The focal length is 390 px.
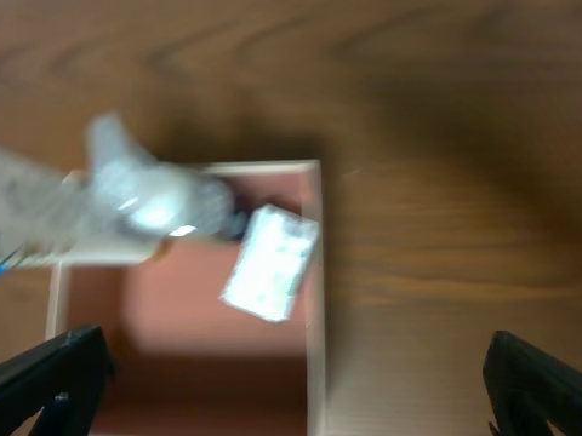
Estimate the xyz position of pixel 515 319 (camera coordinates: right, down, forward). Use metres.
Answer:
(0.189, 0.085, 0.328)

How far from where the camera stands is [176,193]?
240 mm

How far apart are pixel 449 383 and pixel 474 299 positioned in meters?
0.073

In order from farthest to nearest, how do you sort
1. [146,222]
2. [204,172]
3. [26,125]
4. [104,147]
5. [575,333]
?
[26,125]
[575,333]
[204,172]
[146,222]
[104,147]

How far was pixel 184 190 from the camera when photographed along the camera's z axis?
0.246m

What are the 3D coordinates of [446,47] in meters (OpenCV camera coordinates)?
(0.150, -0.164, 0.377)

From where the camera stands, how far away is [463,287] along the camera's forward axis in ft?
1.109

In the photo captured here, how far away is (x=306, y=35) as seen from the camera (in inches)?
15.66

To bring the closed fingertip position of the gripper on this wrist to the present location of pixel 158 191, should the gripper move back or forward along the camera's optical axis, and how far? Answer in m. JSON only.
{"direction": "forward", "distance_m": 0.135}

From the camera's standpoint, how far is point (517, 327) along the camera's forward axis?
32.7cm

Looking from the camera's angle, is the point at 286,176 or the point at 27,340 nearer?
the point at 286,176

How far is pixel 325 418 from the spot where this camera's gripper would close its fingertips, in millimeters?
277

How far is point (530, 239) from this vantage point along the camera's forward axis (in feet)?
1.107

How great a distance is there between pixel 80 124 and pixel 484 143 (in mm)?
403

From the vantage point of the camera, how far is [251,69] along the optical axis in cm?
39.9

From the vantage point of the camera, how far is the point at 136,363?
0.359 metres

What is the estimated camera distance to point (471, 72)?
1.213 ft

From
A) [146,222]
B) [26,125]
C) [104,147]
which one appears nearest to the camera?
[104,147]

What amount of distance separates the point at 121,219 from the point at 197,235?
0.071m

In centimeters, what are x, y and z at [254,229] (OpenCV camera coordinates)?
(-3.2, 1.0, 33.5)

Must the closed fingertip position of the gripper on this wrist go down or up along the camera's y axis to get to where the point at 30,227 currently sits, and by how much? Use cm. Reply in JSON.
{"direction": "up", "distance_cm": 2.9}

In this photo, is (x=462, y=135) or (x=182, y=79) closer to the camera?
(x=462, y=135)

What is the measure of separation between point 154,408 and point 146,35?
0.375 meters

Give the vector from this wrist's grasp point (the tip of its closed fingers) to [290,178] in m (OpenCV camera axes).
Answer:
(0.000, -0.064, 0.205)

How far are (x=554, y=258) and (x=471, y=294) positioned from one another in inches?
3.03

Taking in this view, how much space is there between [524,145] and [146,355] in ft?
1.289

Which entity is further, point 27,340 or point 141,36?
point 141,36
